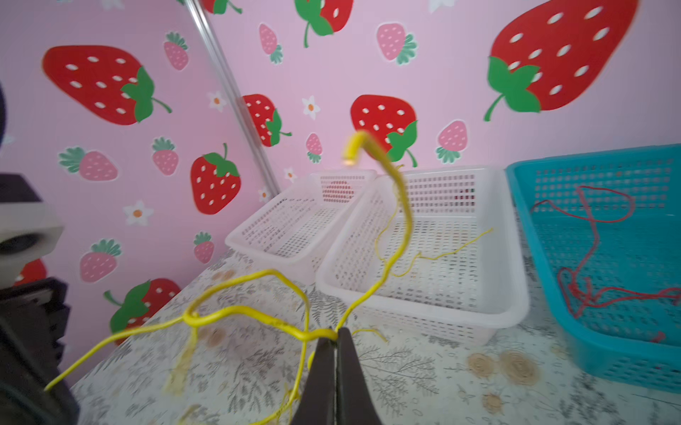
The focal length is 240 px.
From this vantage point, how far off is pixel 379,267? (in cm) About 48.0 cm.
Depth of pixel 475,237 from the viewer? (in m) Estimated at 0.468 m.
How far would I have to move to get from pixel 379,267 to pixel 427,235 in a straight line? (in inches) I'd say 5.1 in.
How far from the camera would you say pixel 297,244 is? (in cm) Roughly 63.5 cm.
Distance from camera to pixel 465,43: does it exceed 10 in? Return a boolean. true
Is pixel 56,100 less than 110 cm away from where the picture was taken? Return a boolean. true
